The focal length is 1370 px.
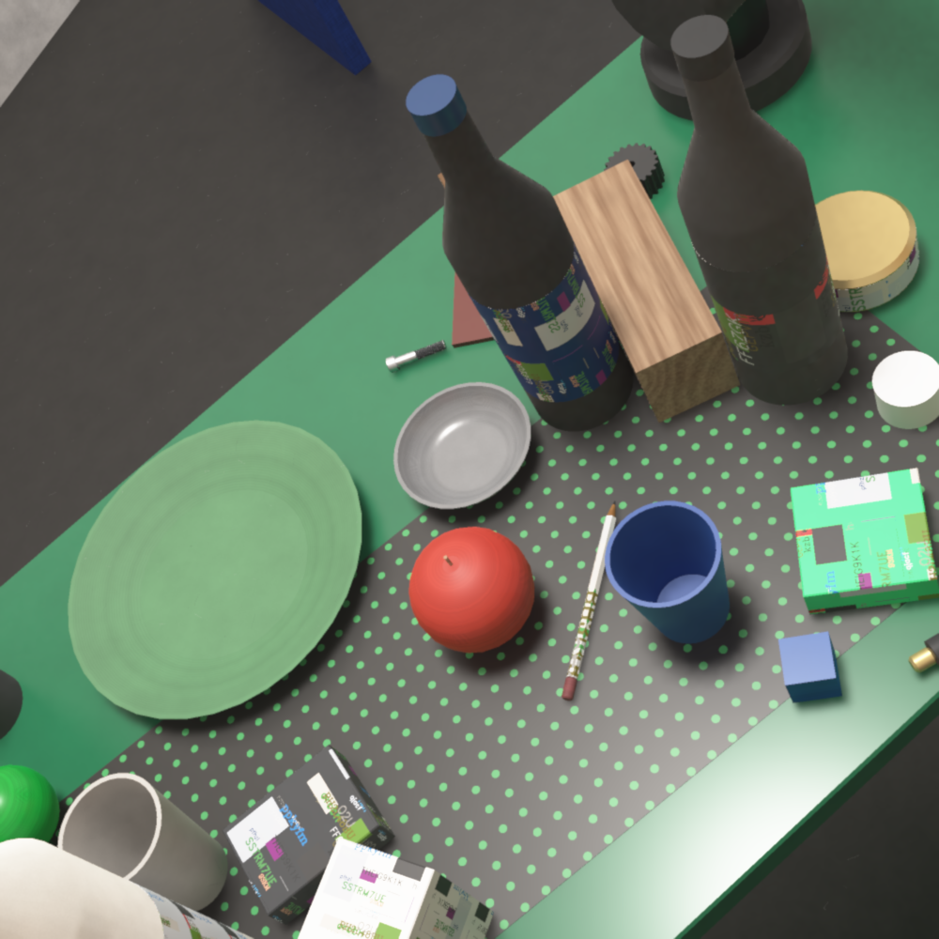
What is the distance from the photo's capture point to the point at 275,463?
1055 mm

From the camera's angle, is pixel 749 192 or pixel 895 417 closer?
pixel 749 192

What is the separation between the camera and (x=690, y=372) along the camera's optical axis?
93.0cm

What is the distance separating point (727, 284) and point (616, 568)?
0.608 ft

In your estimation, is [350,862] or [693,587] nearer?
[350,862]

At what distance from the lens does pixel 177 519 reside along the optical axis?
3.516ft

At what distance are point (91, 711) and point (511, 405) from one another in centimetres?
38.3

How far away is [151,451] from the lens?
238.3 cm

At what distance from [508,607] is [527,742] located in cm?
8.8

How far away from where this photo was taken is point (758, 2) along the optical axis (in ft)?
3.414

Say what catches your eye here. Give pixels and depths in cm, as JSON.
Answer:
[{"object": "box", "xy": [303, 832], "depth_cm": 87.3}, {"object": "pencil", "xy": [589, 607], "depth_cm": 90.4}]

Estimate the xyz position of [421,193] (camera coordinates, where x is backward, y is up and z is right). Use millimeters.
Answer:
(-2467, 495, -87)

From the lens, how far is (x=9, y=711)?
1.027 meters

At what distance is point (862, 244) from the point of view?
3.073 feet

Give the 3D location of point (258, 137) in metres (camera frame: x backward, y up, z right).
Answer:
(-2.707, 0.654, -0.415)

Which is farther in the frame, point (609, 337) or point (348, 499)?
point (348, 499)

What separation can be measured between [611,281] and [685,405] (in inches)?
3.97

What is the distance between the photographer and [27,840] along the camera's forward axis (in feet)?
2.258
